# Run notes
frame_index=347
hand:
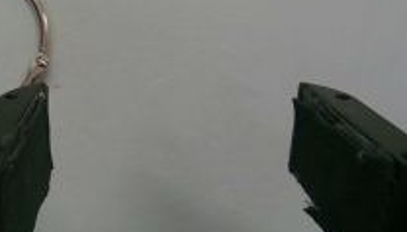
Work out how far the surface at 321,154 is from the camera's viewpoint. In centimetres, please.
9.1 cm.
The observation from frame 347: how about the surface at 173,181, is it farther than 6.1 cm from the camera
Yes.
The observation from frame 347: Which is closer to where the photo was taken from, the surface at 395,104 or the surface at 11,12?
The surface at 11,12.
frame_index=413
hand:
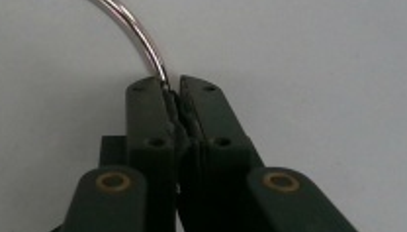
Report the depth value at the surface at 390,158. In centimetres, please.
12.9 cm.
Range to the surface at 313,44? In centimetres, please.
11.7 cm.
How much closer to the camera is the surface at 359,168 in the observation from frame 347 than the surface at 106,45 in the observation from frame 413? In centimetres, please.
2.5 cm.
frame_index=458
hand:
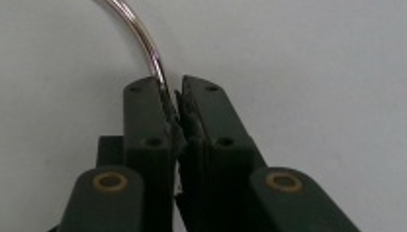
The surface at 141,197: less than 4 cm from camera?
No.
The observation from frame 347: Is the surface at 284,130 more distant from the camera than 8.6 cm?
Yes.
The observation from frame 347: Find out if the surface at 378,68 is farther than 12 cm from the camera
Yes.
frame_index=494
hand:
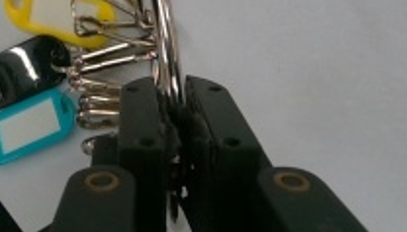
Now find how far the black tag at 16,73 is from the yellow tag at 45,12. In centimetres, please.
2.8 cm.
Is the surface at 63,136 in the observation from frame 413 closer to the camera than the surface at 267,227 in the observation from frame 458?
No.
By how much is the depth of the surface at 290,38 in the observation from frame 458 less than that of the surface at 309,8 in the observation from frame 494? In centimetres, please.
4.5 cm.
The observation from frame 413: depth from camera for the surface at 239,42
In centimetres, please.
11.3 cm.
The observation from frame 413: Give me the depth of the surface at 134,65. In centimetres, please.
10.8 cm.
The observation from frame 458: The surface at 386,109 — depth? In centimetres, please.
12.5 cm.
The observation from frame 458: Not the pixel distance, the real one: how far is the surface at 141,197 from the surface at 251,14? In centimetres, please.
6.5 cm.
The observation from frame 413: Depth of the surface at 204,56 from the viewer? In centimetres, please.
11.2 cm.
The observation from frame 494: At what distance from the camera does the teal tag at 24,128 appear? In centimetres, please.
16.8 cm.
